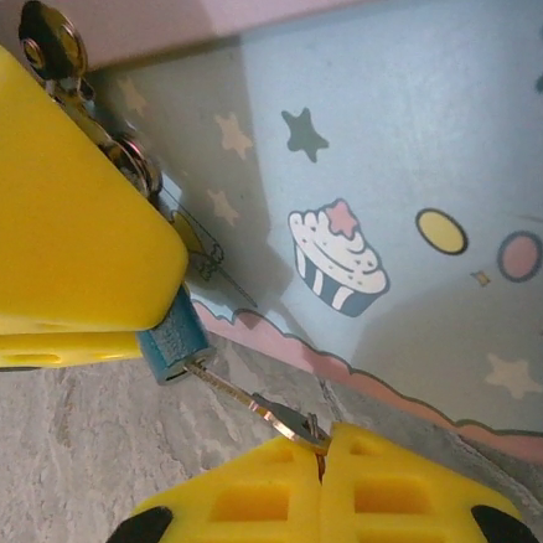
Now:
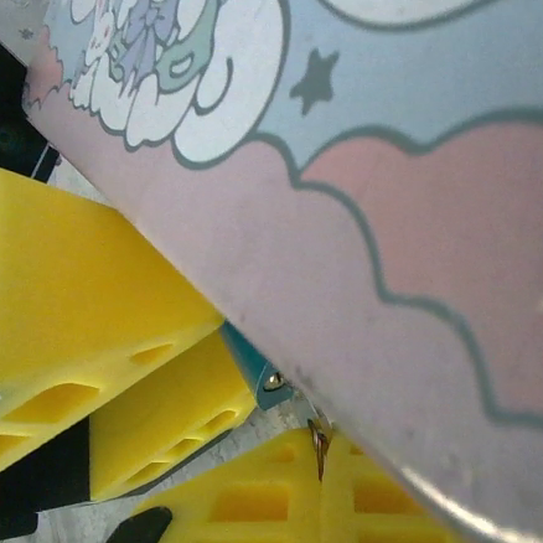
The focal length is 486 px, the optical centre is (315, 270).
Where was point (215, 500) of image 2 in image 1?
on the gripper
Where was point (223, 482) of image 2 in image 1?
on the gripper
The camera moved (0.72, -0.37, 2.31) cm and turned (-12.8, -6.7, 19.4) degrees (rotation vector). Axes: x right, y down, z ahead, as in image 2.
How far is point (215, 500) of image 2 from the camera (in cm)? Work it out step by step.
In image 1: it moves with the camera, so can't triangulate
Depth by eye ≈ 6.9 cm
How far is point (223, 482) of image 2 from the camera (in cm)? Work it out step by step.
In image 1: it moves with the camera, so can't triangulate
Depth by eye ≈ 7.1 cm
